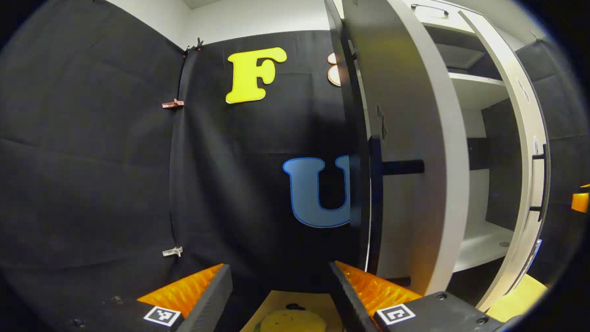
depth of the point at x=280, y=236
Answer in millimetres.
About 822 mm.

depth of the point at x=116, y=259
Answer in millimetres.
About 452 mm.

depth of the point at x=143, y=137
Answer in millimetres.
About 654 mm.

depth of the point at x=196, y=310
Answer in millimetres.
About 74 mm.

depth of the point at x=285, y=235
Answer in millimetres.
About 822 mm.

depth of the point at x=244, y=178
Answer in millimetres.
About 840 mm.

